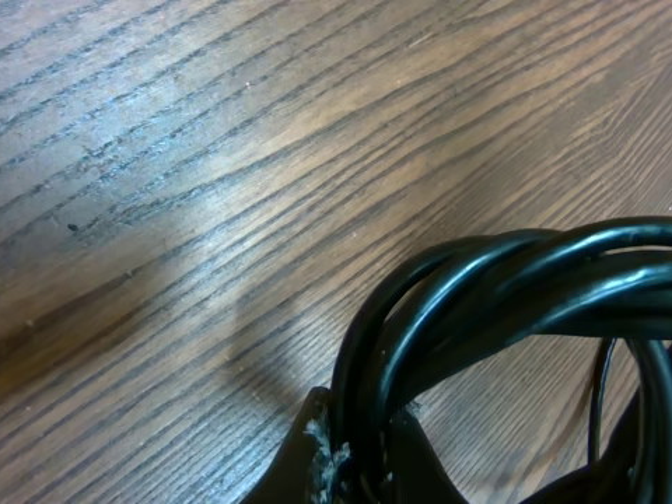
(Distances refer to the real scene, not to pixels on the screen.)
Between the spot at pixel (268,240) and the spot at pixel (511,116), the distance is twelve centimetres.
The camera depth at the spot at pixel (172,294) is thirteen centimetres.
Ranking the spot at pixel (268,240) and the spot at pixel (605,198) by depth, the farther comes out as the spot at pixel (605,198).
